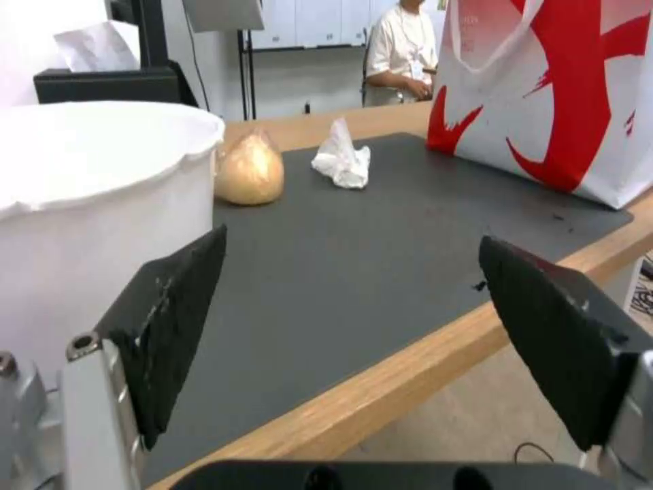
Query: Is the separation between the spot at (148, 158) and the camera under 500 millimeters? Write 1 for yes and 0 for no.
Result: 1
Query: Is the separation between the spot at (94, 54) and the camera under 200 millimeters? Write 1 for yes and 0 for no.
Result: 0
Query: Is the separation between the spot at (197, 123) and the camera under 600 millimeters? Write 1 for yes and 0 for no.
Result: 1
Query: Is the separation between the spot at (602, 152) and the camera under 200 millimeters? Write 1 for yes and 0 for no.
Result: 0
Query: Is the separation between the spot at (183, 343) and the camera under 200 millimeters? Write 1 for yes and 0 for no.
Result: 1
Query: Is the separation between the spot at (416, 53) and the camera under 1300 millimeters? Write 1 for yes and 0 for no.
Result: 0
